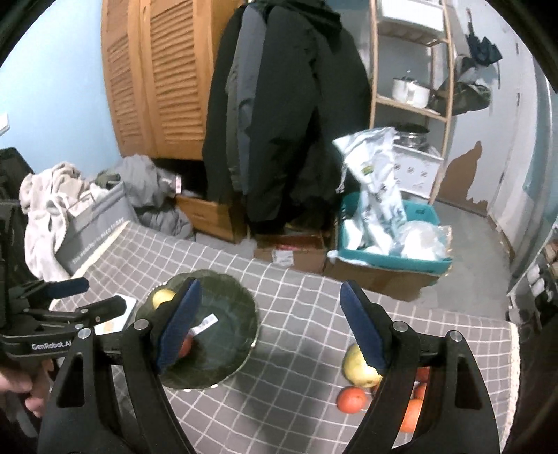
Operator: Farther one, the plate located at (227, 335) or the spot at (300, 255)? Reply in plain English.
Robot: Given the plate located at (227, 335) and the spot at (300, 255), the farther one from the lens is the spot at (300, 255).
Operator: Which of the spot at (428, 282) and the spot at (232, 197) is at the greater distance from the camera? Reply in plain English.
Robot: For the spot at (428, 282) versus the spot at (232, 197), the deeper object is the spot at (232, 197).
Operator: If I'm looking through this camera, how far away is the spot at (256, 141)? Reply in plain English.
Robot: Along the camera's viewing axis, the spot at (256, 141) is 530mm out.
